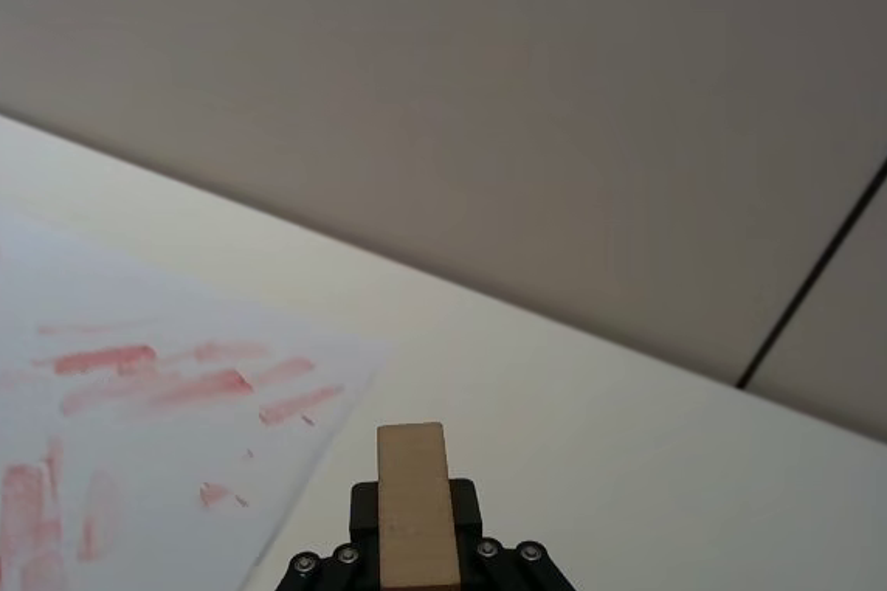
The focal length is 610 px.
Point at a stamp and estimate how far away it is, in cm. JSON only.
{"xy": [411, 484], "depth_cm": 15.1}
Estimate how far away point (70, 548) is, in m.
0.226
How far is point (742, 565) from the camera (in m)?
0.266
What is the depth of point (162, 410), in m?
0.274
